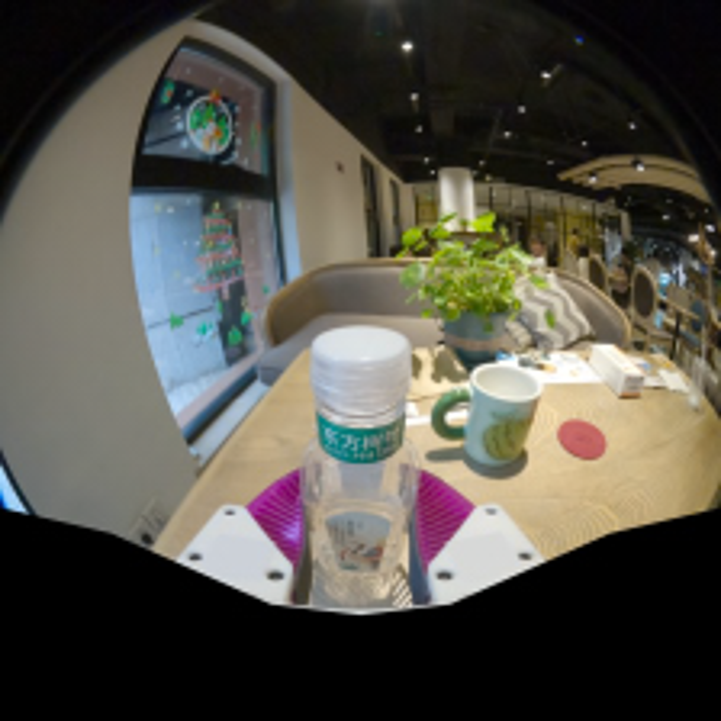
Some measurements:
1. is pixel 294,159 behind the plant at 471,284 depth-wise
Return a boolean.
true
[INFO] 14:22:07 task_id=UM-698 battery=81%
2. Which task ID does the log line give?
UM-698
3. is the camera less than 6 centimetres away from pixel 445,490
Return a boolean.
false
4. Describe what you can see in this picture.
A clear bottle stands at your gripper by a wooden table with a mug, a potted plant and some papers on it, with a curved sofa behind it and a window with festive decorations to the left.
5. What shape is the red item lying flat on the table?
The red item is a flat, round disc.
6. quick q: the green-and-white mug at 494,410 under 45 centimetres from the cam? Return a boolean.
true
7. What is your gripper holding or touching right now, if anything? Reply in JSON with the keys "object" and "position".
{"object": "clear plastic bottle with a white cap and a green label", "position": "between the gripper's jaws"}
